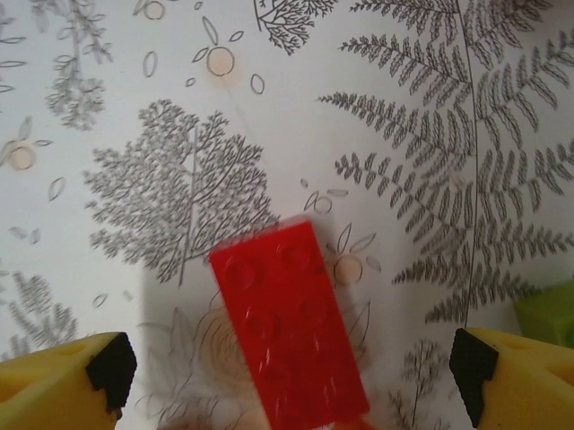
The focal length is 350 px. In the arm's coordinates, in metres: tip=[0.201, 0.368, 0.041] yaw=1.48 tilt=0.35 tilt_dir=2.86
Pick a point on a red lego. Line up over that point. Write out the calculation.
Red lego: at (291, 331)
Where the gripper would land: (291, 331)
Offset right in the image: about 0.000 m
Offset up in the image: about 0.000 m
Image right, in the arm's axes = (cos(yaw), sin(yaw)) = (cos(1.48), sin(1.48)) = (0.091, 0.996)
Image up, in the arm's axes = (-sin(yaw), cos(yaw)) = (-0.996, 0.091)
Move = offset right * image right + offset up * image up = 0.000 * (0.091, 0.996) + 0.000 * (-0.996, 0.091) = (0.000, 0.000) m
Target = tip + move = (0.201, 0.368) + (0.000, 0.000) = (0.201, 0.368) m
Length of the move = sqrt(0.000^2 + 0.000^2) = 0.000 m
Lined up before moving (within 0.02 m)? 0.000 < 0.02, so yes
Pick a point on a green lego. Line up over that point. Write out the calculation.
Green lego: at (549, 313)
Where the gripper would land: (291, 331)
Offset right in the image: about 0.085 m
Offset up in the image: about 0.000 m
Image right, in the arm's axes = (cos(yaw), sin(yaw)) = (cos(1.48), sin(1.48)) = (0.091, 0.996)
Image up, in the arm's axes = (-sin(yaw), cos(yaw)) = (-0.996, 0.091)
Move = offset right * image right + offset up * image up = 0.085 * (0.091, 0.996) + 0.000 * (-0.996, 0.091) = (0.008, 0.085) m
Target = tip + move = (0.201, 0.368) + (0.008, 0.085) = (0.209, 0.453) m
Length of the move = sqrt(0.008^2 + 0.085^2) = 0.085 m
Lined up before moving (within 0.02 m)? 0.085 >= 0.02, so no
